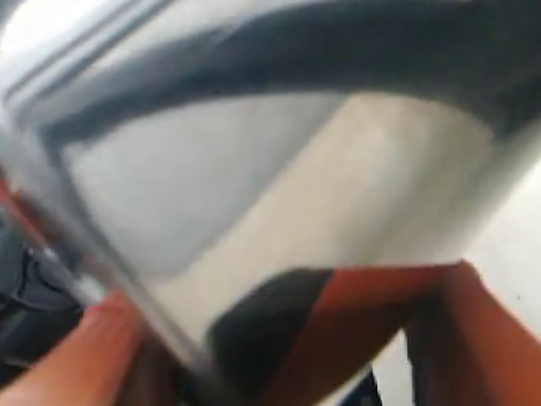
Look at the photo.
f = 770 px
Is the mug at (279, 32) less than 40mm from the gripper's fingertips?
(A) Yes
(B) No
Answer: (B)
